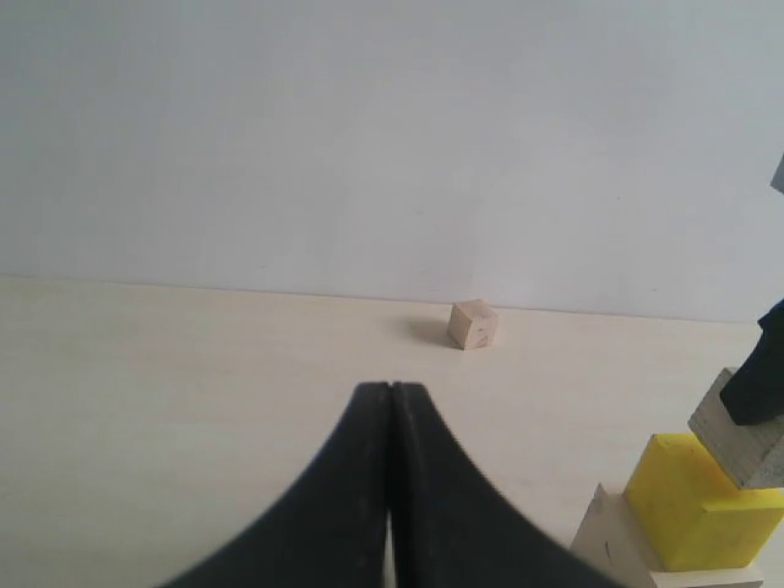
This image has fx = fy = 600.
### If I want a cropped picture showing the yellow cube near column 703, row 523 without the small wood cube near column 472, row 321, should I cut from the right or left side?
left

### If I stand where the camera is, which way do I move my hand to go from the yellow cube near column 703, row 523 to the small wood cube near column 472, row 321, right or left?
left

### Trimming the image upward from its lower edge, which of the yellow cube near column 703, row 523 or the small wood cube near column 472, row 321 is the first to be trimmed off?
the yellow cube

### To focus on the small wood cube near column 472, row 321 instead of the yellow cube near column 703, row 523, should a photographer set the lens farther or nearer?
farther

